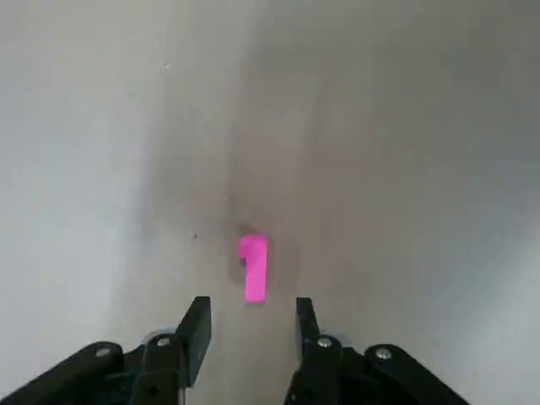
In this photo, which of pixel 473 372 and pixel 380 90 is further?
pixel 473 372

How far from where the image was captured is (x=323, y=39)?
16.8 centimetres

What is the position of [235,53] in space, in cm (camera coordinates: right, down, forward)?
(-1.9, -8.0, 17.1)

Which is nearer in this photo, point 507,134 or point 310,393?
point 310,393

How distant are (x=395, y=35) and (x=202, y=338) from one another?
0.17 m

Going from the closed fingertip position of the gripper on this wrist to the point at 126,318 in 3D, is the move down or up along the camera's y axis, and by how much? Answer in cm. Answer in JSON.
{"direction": "down", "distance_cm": 2.0}

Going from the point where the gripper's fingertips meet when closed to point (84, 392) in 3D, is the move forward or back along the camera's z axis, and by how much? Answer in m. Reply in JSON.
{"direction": "back", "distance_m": 0.062}

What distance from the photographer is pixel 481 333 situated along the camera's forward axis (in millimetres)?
206

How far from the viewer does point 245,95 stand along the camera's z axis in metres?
0.17

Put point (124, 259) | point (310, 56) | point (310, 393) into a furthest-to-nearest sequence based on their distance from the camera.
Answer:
point (124, 259) → point (310, 56) → point (310, 393)

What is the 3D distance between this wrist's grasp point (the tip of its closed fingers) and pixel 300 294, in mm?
53

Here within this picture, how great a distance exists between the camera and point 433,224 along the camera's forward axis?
0.19 metres

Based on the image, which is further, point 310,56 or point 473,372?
point 473,372

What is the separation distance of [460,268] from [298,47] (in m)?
0.16

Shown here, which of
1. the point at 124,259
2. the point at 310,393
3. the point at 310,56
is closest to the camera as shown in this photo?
the point at 310,393

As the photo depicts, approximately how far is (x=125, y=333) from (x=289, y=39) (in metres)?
0.20

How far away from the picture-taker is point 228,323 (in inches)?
8.15

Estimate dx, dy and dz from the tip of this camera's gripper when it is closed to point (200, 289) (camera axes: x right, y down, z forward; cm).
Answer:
(-3.6, 0.0, 4.6)

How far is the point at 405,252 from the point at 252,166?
0.340 ft

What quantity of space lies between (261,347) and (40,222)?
15.5cm

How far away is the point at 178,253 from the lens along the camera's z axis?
0.20 meters

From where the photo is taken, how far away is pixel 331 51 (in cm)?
17.0

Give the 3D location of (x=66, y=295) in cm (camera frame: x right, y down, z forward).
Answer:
(-12.9, 5.6, 20.4)

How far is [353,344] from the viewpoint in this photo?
0.21 m

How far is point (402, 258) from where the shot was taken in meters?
0.20

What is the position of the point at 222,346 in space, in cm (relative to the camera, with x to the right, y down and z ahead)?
(-3.2, 9.0, 21.1)
